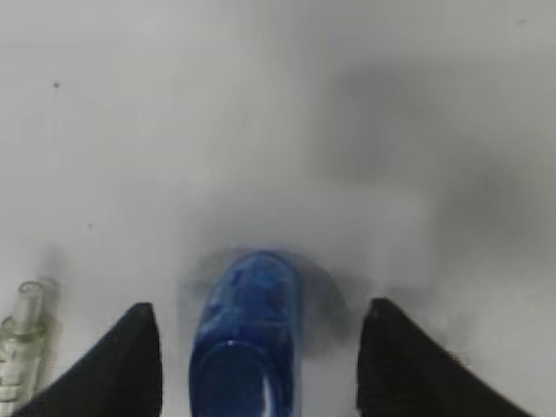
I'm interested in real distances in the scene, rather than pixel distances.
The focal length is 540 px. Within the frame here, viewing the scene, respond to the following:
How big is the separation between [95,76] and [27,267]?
51 millimetres

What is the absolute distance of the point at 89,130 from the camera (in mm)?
121

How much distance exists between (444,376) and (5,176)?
10.4cm

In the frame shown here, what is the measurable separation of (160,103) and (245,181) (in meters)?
0.025

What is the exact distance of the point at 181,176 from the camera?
0.122 m

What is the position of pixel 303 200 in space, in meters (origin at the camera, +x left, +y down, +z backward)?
(-0.005, -0.002, -0.120)

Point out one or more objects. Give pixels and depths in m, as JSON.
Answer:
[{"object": "sharpener", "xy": [246, 357], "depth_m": 0.094}]

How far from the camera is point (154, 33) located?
0.371 ft

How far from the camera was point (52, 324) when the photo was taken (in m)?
0.137

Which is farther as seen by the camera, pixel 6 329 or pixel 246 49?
pixel 6 329

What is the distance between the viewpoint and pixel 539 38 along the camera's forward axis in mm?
105

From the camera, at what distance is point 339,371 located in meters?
0.132

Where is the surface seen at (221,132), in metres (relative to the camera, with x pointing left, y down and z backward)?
(0.012, -0.016, -0.118)

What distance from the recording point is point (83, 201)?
0.414 ft

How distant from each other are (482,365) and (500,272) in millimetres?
23

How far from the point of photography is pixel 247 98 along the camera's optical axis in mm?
115
